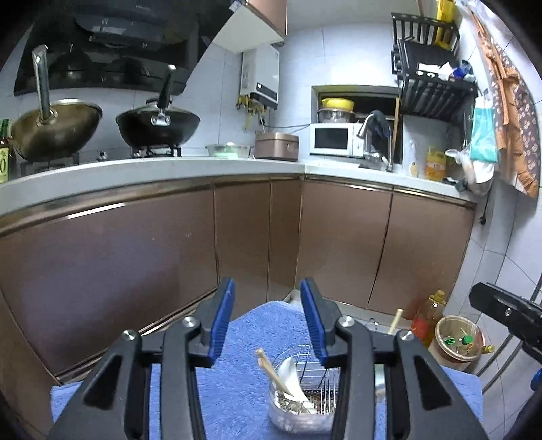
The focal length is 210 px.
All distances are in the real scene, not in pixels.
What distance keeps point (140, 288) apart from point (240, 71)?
4.931ft

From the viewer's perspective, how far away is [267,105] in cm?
137.7

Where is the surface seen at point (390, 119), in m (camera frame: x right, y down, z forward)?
(0.932, -0.825, 1.225)

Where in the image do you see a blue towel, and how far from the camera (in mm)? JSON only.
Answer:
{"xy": [237, 372], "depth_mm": 289}

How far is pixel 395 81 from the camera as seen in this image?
1012 mm

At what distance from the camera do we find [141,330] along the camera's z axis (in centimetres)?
37.9

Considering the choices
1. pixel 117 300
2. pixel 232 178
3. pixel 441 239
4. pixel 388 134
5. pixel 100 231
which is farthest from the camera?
pixel 388 134

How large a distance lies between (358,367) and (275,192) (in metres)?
0.78

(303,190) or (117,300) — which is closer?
(117,300)

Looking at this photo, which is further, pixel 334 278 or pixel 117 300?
pixel 334 278

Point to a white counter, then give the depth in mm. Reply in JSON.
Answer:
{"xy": [169, 169], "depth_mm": 392}

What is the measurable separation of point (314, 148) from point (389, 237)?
919mm

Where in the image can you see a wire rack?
(323, 390)

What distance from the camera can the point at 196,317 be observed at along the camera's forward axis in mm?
80

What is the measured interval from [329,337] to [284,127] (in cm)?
171.9

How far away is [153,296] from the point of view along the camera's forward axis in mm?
411

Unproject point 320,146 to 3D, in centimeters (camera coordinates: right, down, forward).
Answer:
(39.3, -60.8, 143.9)

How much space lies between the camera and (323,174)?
95.6 centimetres

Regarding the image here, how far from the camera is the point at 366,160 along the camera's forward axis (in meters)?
1.26

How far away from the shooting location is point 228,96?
3.872 ft

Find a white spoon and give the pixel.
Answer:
(291, 376)
